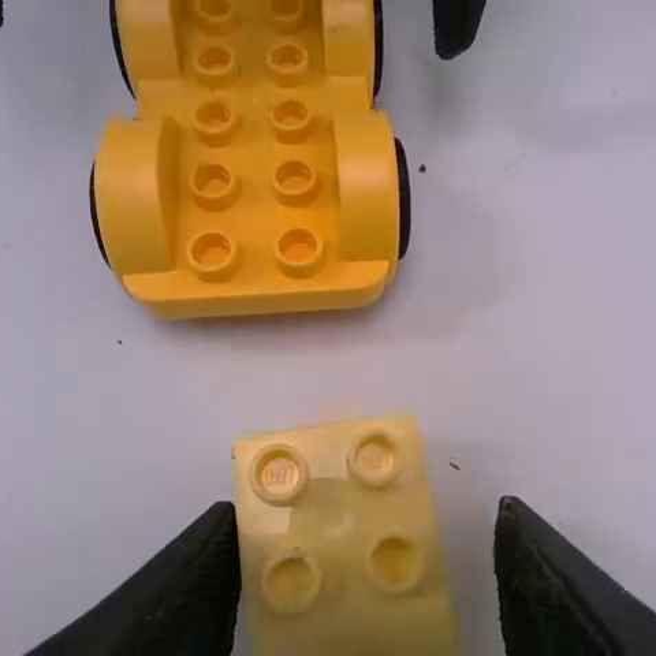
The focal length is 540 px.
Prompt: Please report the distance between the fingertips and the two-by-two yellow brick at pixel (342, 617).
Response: It's 16 millimeters.

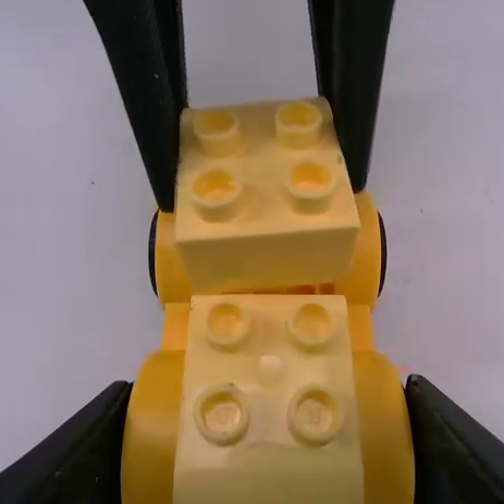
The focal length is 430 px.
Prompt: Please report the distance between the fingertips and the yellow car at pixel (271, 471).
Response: It's 27 millimeters.

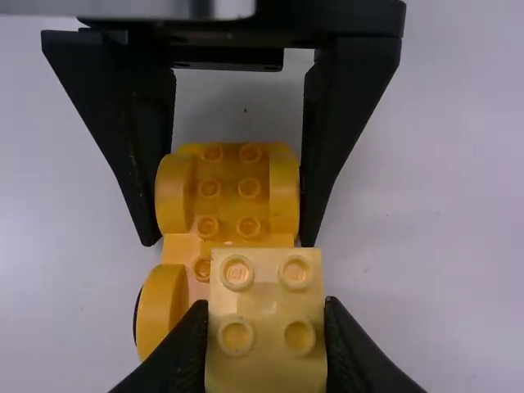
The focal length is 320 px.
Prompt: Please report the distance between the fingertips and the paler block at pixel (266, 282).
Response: It's 12 millimeters.

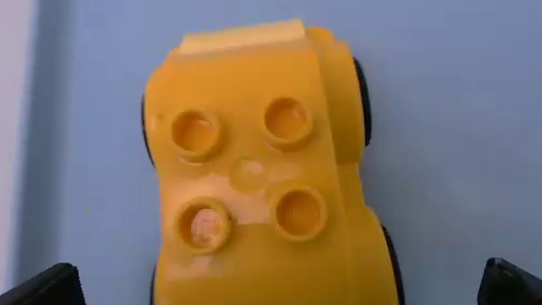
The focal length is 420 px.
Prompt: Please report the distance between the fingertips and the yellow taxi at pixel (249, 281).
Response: It's 22 millimeters.

